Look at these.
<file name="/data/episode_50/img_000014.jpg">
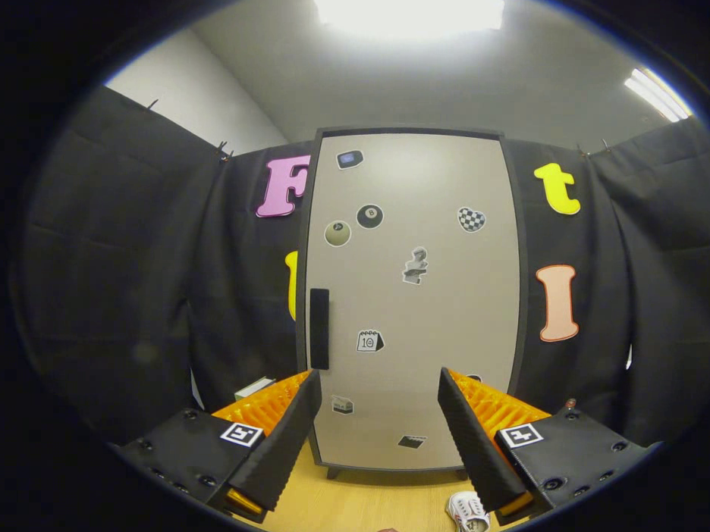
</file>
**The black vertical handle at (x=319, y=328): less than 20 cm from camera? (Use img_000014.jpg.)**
No

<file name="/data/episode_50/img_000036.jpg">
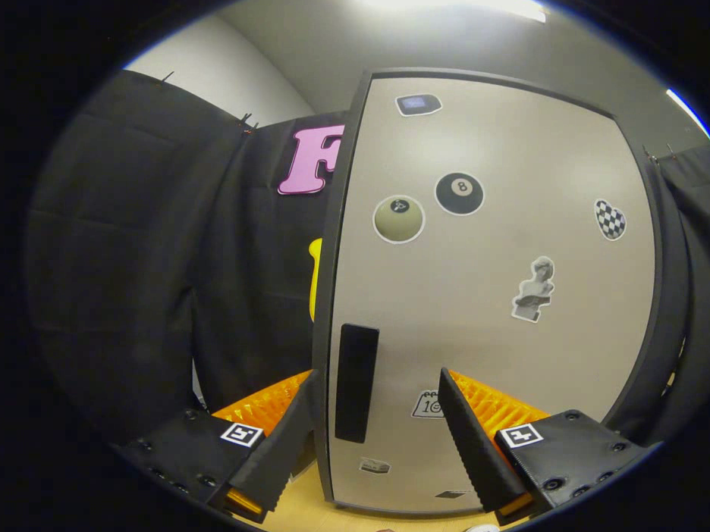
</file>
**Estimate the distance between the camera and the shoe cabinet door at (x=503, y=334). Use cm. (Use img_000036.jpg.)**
17.3 cm

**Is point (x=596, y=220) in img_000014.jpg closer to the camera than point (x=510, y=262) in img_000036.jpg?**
No

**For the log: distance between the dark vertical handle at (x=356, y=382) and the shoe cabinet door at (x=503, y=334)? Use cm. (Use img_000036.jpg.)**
14.2 cm

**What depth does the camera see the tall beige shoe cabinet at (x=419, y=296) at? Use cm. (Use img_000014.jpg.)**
36.2 cm

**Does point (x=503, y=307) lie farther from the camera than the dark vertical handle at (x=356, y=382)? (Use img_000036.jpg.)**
No

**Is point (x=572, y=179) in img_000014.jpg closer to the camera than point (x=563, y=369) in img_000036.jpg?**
No

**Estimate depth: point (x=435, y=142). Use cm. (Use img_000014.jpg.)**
38.7 cm

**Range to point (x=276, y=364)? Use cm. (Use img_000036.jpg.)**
68.1 cm

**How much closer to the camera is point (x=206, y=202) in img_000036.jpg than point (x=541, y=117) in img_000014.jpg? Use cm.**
36.0 cm

